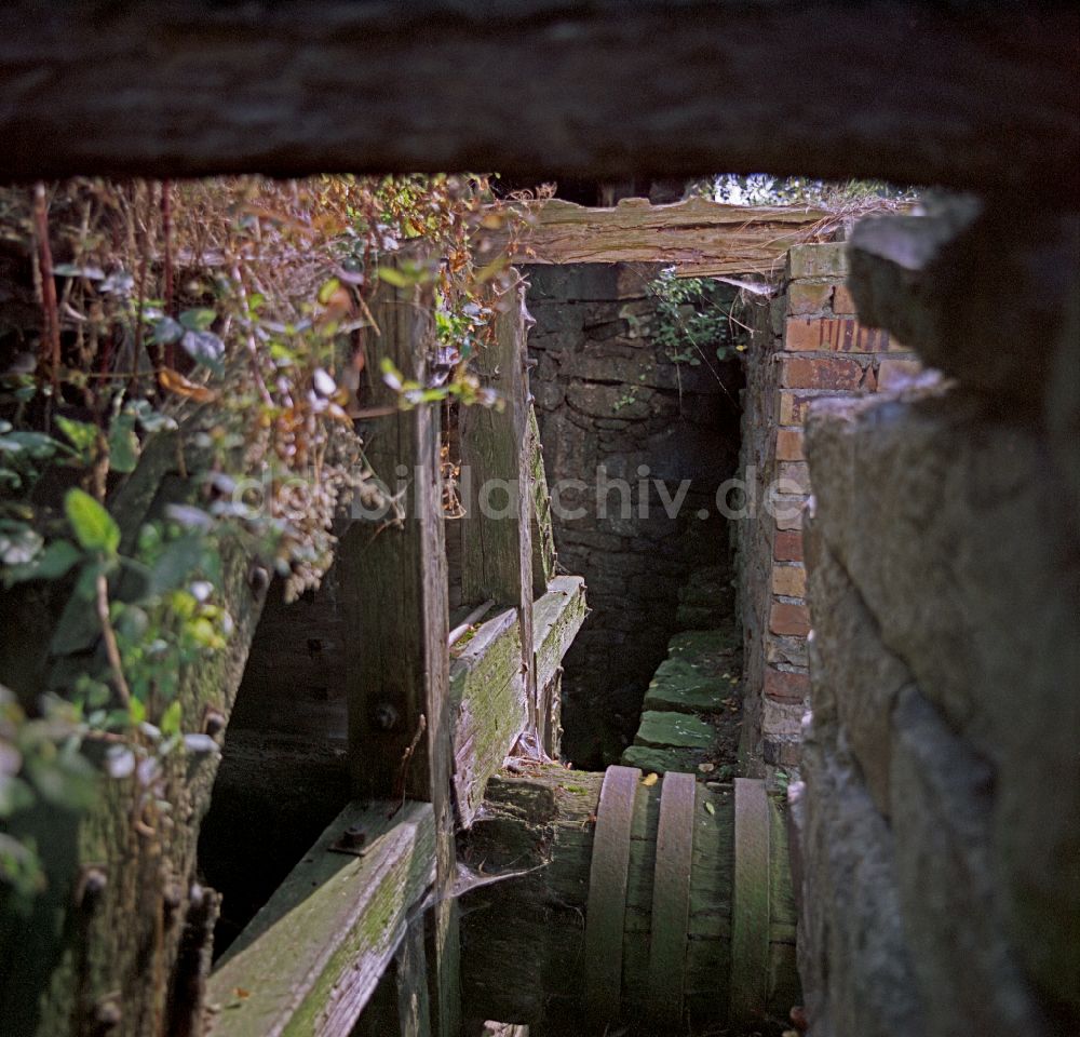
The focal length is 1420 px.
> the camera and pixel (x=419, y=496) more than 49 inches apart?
yes
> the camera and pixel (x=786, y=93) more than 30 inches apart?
yes
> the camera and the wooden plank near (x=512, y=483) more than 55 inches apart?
yes
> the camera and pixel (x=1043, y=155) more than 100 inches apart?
no
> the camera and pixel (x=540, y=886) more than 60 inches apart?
yes
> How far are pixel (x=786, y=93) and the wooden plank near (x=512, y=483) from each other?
about 1.610 meters
